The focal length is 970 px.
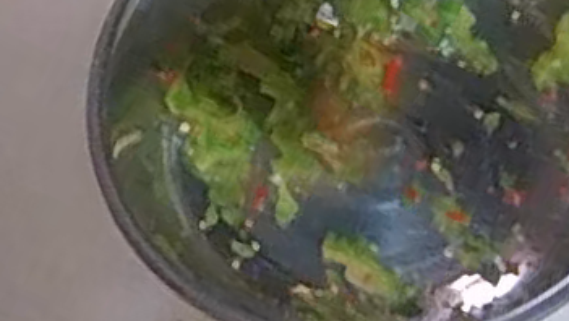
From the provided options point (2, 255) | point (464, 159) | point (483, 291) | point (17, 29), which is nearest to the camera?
point (483, 291)

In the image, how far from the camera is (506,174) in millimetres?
502

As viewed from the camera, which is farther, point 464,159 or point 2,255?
point 2,255

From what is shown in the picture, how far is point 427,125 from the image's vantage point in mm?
520

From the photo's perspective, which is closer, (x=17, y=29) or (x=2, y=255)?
(x=2, y=255)

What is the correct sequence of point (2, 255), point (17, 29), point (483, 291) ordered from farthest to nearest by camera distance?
point (17, 29), point (2, 255), point (483, 291)

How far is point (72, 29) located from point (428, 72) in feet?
1.443

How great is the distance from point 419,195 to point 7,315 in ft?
1.222

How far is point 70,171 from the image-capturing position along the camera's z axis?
2.626 ft

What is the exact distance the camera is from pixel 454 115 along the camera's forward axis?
0.524 m

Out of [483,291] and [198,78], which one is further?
[198,78]

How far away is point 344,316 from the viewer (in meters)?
0.460

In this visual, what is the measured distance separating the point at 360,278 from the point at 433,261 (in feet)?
0.121

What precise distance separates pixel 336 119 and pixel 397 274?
3.66 inches

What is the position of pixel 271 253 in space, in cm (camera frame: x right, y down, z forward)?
(-0.6, 4.7, 49.0)

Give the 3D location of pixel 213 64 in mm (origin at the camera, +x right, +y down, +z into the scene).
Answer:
(-38, -52, 518)

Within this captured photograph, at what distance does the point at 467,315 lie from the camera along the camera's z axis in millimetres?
457

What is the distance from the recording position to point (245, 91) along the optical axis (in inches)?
20.42

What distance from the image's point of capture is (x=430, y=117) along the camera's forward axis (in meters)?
0.528

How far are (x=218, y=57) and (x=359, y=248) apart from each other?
127 millimetres

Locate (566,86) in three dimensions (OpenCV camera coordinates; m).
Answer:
(0.146, -0.038, 0.496)

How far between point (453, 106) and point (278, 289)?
141 millimetres

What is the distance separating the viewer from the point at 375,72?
20.78 inches
